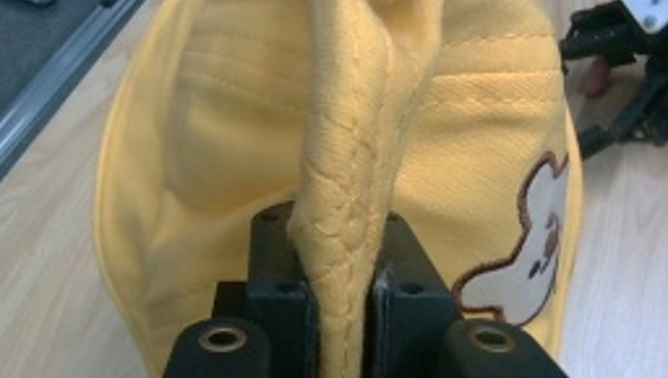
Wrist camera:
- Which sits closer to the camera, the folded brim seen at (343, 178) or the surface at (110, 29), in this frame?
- The folded brim seen at (343, 178).
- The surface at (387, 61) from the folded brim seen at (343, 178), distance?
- ~0.018 m.
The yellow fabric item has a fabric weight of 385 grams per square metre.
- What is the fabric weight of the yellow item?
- The fabric weight of the yellow item is 385 grams per square metre.
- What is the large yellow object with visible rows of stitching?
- A fabric item resembling a hat
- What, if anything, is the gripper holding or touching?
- The gripper is holding a fold of yellow fabric between its black jaws.
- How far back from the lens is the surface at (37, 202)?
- ~0.441 m.
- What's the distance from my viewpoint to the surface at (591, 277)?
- ~0.404 m.
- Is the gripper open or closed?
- The gripper is closed on a fold of material.
